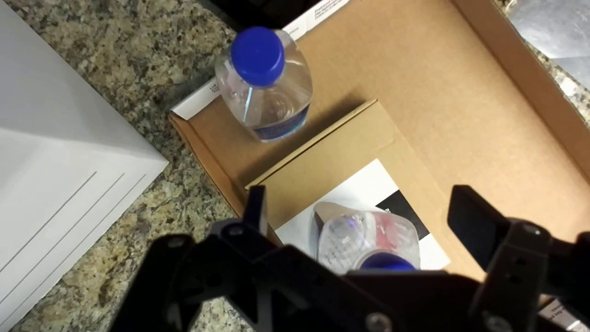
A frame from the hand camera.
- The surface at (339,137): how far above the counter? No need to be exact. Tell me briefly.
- It's 30 millimetres up.
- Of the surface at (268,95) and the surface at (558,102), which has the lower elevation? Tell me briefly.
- It's the surface at (558,102).
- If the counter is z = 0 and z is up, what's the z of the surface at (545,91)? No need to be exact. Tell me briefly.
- Its height is 30 millimetres.
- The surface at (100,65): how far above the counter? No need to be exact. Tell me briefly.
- Its height is 0 millimetres.
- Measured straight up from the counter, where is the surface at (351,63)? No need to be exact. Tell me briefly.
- Its height is 0 millimetres.
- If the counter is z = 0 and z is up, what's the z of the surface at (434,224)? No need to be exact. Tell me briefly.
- It's 28 millimetres up.
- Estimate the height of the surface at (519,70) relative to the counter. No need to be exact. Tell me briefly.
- Its height is 21 millimetres.
